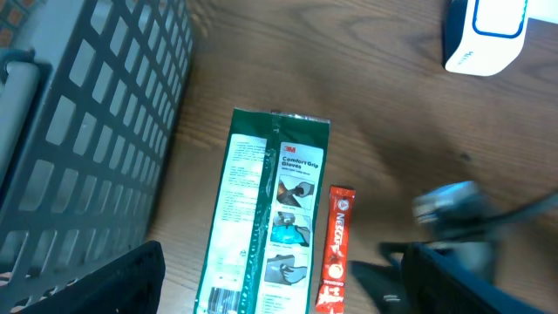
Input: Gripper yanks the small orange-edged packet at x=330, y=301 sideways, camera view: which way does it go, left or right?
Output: left
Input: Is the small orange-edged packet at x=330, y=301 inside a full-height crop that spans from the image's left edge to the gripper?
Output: no
